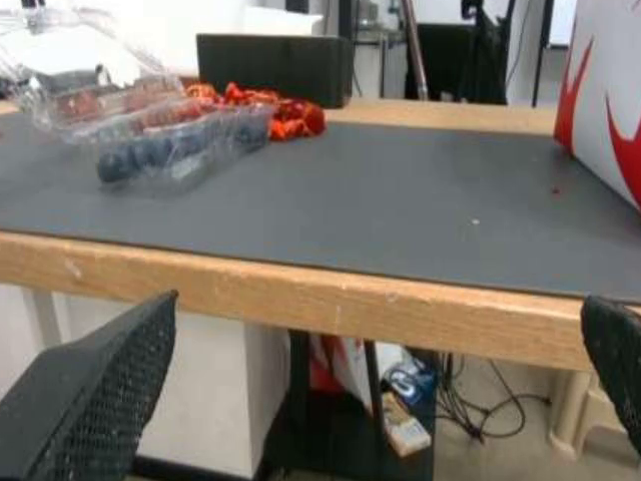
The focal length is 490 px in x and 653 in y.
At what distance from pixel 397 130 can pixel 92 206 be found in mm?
363

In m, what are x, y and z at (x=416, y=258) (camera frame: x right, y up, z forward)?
(0.053, -0.008, 0.269)

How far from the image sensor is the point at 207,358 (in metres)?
1.134

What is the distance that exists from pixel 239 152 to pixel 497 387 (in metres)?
1.364

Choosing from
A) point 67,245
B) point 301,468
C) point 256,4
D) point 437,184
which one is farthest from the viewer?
point 301,468

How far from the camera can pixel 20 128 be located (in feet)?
1.897

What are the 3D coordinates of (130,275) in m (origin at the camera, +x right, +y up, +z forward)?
(-0.108, -0.015, 0.278)

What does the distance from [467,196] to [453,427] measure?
1.181 meters

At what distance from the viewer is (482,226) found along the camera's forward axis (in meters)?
0.312

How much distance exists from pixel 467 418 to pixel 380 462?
1.273 ft

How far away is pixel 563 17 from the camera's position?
2.358m

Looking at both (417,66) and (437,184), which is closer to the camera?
(437,184)

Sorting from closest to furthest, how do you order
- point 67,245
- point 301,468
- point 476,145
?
point 67,245 → point 476,145 → point 301,468

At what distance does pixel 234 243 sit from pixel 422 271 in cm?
11.0

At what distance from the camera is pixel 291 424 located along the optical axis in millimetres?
1301

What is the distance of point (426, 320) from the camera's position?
0.237m

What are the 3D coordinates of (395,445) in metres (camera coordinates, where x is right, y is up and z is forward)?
(0.191, -0.397, 1.220)

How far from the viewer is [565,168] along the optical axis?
1.456 ft

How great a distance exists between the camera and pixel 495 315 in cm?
22.6

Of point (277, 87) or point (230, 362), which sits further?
point (230, 362)

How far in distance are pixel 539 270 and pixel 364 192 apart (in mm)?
150

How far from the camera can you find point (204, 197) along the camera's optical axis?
14.18 inches

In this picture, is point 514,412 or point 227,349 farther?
point 514,412
